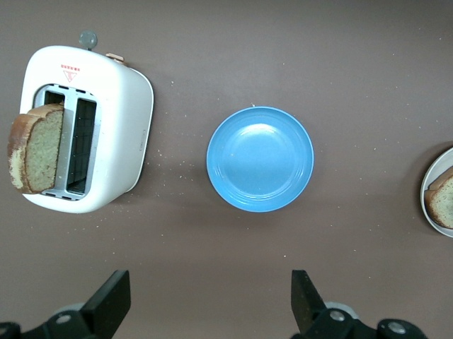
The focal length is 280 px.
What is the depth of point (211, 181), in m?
0.51
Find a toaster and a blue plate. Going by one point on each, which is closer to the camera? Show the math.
Toaster: at (107, 97), depth ~ 35.1 cm
Blue plate: at (260, 159), depth ~ 52.5 cm
Compare the depths: 35.1 < 52.5
Closer: toaster
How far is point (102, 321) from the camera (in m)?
0.12
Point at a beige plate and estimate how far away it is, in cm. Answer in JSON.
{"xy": [441, 165], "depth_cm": 53.2}
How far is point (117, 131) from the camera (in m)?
0.37
